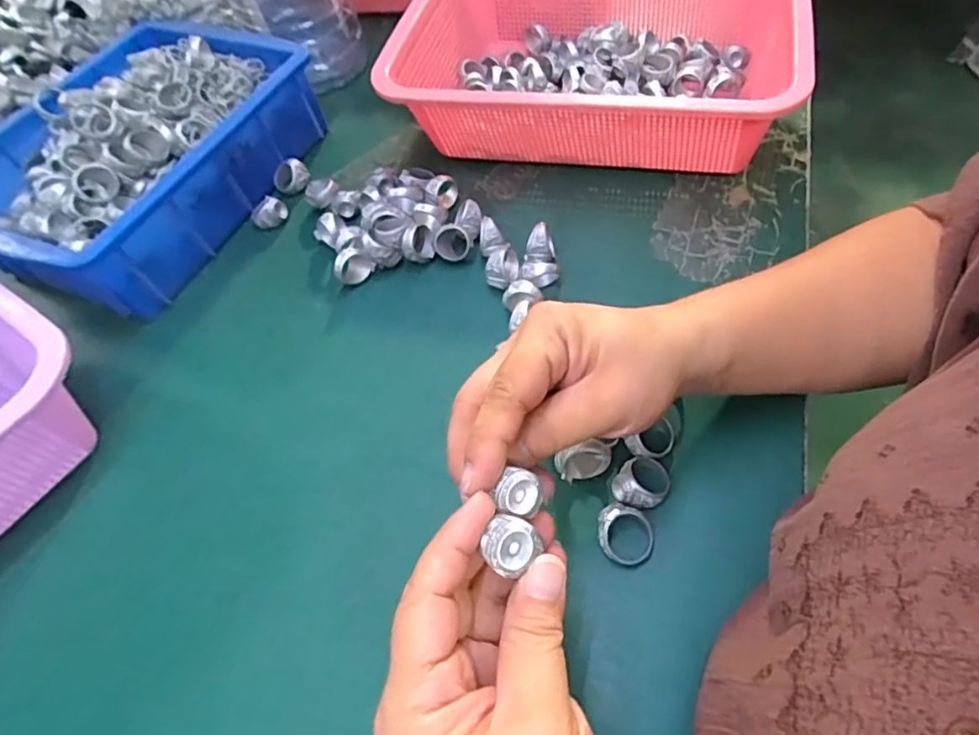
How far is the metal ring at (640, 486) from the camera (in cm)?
31.6
